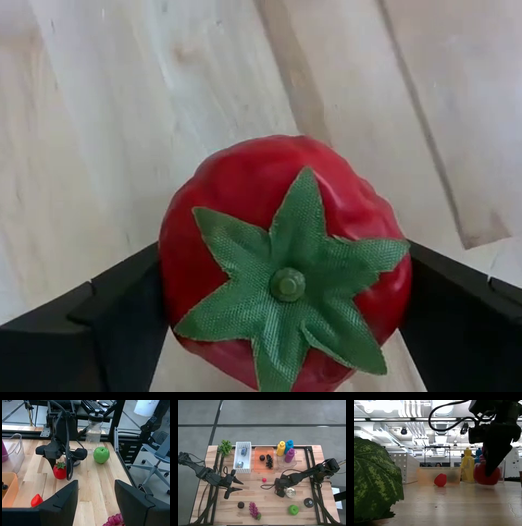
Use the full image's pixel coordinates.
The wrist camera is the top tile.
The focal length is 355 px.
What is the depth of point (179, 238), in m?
0.079
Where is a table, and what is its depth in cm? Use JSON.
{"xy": [71, 131], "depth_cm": 14.6}
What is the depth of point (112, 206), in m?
0.145
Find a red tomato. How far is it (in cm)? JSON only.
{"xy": [285, 261], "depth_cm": 7.3}
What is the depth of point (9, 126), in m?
0.149
